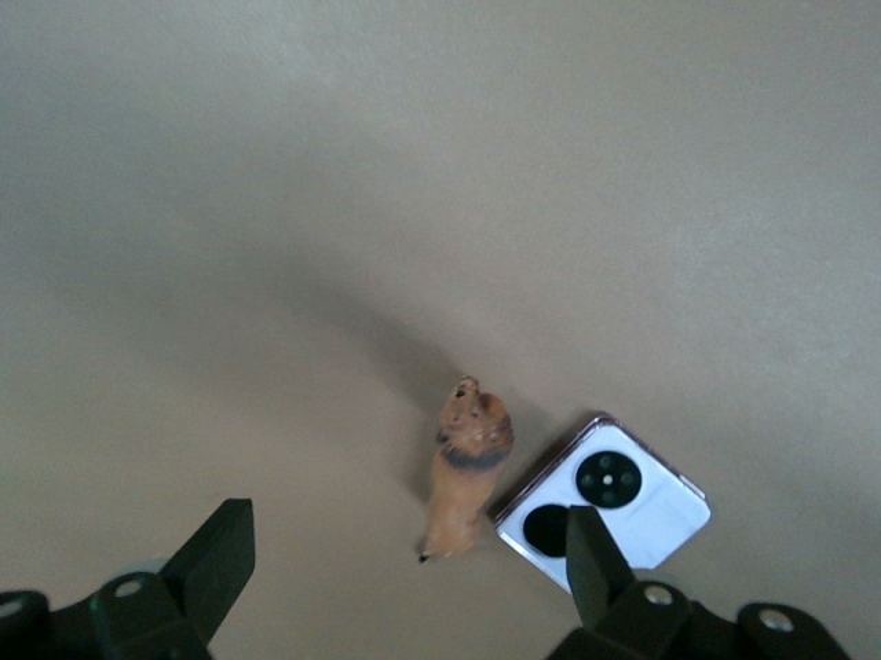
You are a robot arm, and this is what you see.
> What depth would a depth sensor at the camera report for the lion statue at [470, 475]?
0.224 meters
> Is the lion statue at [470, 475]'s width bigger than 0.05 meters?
no
